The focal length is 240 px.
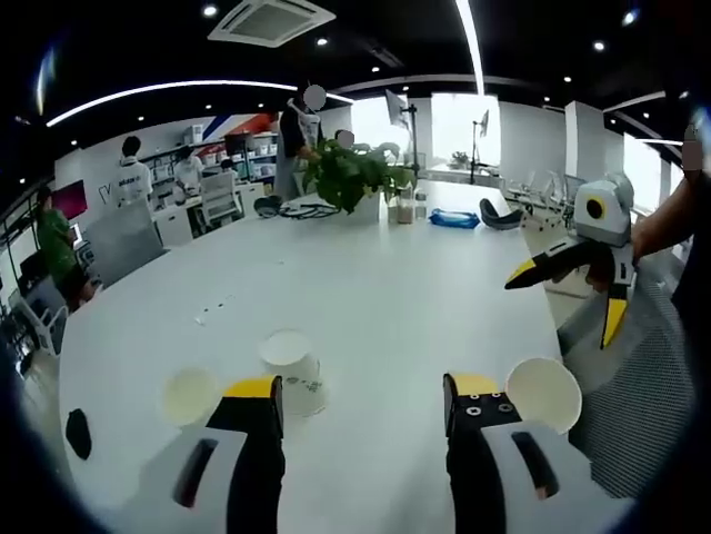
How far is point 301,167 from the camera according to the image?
4.658ft

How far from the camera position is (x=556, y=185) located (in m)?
2.876

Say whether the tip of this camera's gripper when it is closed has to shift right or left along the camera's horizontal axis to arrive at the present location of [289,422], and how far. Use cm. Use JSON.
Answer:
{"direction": "left", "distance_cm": 7.7}

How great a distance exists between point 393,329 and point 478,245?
0.423 meters

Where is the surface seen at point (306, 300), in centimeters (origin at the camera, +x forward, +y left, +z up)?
(42.0, 10.1, -6.4)

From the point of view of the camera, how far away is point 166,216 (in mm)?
1875

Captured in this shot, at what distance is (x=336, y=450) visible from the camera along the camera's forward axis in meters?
0.181

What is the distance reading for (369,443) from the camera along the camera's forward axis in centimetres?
18.8

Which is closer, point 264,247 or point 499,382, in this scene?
point 499,382

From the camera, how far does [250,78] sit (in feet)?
9.712

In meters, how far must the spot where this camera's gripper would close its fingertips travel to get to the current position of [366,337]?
0.215

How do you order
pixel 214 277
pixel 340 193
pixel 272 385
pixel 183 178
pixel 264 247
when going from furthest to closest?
1. pixel 183 178
2. pixel 340 193
3. pixel 264 247
4. pixel 214 277
5. pixel 272 385

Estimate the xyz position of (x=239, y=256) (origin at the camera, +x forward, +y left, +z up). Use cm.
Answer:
(62.6, 35.9, 2.8)

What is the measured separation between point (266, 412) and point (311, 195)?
146.9 centimetres

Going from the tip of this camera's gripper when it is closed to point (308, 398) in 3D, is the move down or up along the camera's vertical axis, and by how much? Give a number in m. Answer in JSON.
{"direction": "down", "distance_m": 0.088}

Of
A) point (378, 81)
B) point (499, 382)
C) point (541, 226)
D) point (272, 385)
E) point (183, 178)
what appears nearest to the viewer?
point (272, 385)

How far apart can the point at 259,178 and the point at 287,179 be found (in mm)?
4404

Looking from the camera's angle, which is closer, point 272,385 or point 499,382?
point 272,385

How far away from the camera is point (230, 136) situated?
3.050 m

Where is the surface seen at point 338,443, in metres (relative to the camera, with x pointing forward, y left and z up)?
(0.189, 0.023, -0.181)

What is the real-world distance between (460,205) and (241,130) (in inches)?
243.14

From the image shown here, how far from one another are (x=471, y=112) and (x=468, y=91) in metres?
0.558

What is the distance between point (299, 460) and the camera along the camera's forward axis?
0.168m

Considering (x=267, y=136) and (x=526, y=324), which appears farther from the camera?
(x=267, y=136)

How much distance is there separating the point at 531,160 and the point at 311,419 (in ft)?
19.273

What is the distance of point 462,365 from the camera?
26.9 centimetres

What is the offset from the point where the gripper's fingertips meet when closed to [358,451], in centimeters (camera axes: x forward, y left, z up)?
(5.6, 0.0, -13.4)
